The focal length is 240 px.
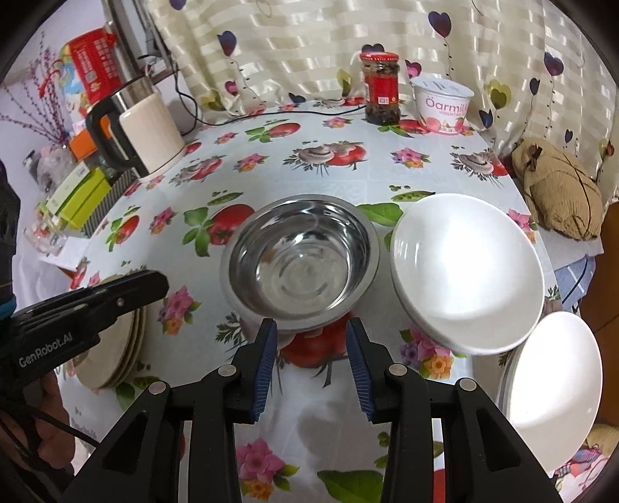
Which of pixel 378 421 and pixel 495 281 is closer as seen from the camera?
pixel 378 421

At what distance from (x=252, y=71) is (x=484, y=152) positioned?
1.597ft

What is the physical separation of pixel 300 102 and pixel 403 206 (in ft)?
1.372

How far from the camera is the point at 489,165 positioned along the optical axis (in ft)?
0.843

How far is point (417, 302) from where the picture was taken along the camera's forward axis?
11.1 cm

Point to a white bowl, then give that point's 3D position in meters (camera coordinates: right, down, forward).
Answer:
(464,271), at (0.111, 0.006, 0.144)

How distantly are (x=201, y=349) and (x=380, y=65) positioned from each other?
444mm

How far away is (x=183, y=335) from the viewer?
204 millimetres

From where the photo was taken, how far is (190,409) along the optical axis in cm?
6.2

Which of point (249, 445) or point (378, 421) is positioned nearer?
point (378, 421)

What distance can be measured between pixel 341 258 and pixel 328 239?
0.021 m

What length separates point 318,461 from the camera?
0.417ft

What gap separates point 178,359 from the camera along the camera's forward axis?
191 mm

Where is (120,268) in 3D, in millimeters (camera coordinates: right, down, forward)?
(-292, 8, 285)

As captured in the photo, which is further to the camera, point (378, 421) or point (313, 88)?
point (313, 88)

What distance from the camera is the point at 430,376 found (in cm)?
14.6

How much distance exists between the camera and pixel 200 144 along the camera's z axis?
0.473 meters

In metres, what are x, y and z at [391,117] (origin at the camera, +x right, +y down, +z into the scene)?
(0.143, -0.253, 0.341)
